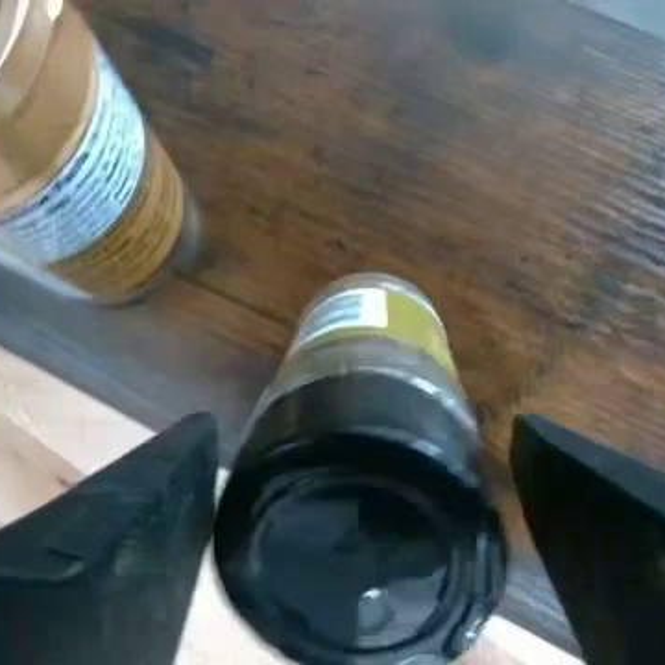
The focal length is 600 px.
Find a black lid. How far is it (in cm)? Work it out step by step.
Pixel: (359, 536)
Edge pixels: (223, 500), (499, 595)
Size in pixels = √((499 − 223)² + (595 − 500)²) = 292 px
True size ≈ 4.2 cm
Depth = focal length × true size ÷ size in pixels = 600 × 4.2 ÷ 292 = 8.6 cm
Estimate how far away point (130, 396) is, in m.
0.197
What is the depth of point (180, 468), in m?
0.083
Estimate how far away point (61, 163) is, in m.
0.127
